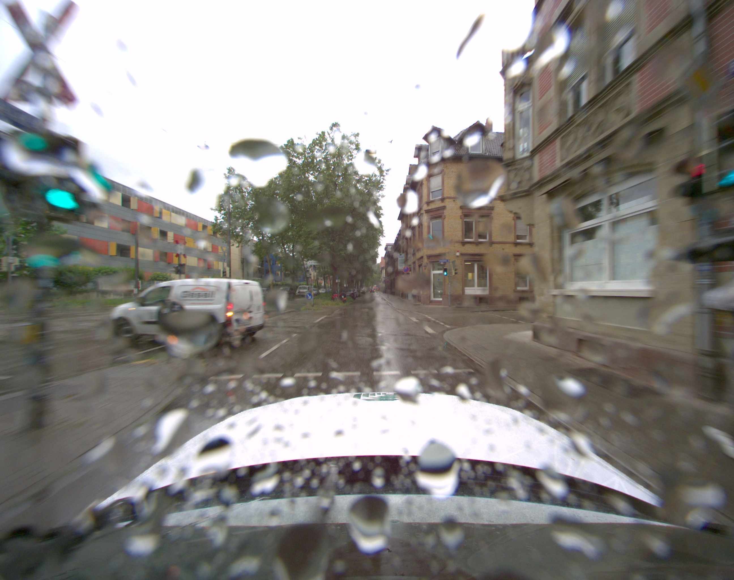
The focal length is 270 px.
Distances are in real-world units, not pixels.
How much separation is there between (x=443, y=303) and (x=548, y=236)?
48.6 feet

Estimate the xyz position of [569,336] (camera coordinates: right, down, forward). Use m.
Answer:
(4.03, 0.97, 5.61)

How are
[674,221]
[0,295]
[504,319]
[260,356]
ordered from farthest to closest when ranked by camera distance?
1. [0,295]
2. [504,319]
3. [260,356]
4. [674,221]

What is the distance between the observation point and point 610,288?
499 cm

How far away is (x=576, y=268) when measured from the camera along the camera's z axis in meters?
6.12

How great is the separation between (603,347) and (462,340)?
10.9 feet

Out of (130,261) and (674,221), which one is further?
(130,261)

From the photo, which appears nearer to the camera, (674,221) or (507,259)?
(674,221)

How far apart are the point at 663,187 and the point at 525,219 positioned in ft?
11.3

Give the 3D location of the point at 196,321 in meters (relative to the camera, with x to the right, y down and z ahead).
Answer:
(-4.49, 0.82, 7.00)

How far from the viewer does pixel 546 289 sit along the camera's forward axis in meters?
6.47

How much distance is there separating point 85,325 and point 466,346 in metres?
13.6

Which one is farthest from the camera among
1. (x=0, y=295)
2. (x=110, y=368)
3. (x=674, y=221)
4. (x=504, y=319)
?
(x=0, y=295)

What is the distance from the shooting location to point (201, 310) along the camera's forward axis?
23.4 ft

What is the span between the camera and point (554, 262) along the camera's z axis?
246 inches

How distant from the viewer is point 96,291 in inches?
894

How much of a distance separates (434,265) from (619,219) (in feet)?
72.9

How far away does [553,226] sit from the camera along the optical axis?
6.27 m

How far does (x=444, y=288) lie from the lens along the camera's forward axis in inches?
828

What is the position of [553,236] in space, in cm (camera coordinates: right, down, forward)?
(415, -116, 627)

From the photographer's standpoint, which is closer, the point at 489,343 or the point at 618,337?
the point at 618,337

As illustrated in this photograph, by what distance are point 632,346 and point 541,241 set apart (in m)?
3.06

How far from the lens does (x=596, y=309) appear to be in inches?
197
